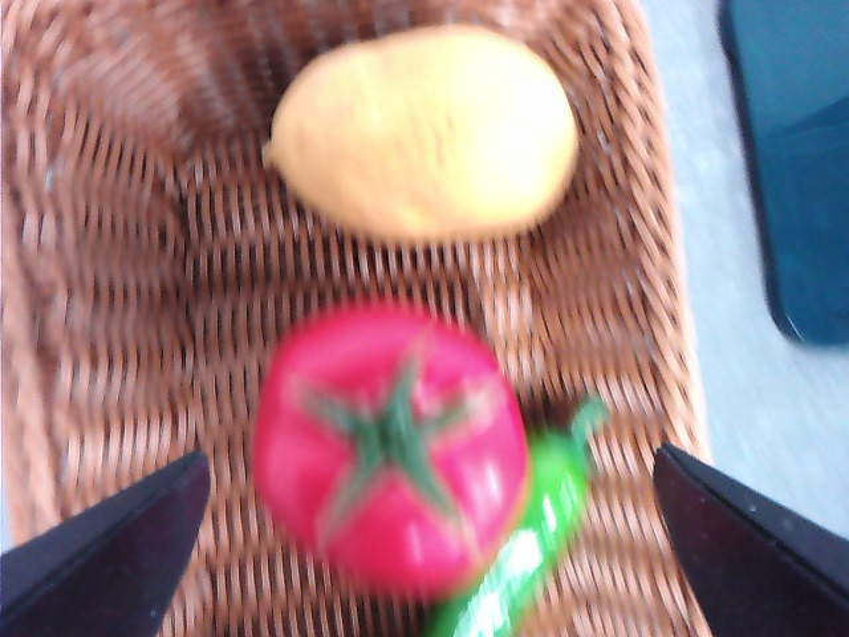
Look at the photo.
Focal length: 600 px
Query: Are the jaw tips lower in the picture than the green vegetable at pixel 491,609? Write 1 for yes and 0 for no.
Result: 0
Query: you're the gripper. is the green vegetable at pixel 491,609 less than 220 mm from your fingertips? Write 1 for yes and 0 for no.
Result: 1
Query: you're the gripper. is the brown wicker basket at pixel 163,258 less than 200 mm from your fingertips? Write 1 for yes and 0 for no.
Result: 1
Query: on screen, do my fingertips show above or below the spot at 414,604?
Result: above
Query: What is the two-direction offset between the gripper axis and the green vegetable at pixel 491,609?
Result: right: 18 mm and down: 88 mm
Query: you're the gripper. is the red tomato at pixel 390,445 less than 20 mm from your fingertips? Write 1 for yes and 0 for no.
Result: 0
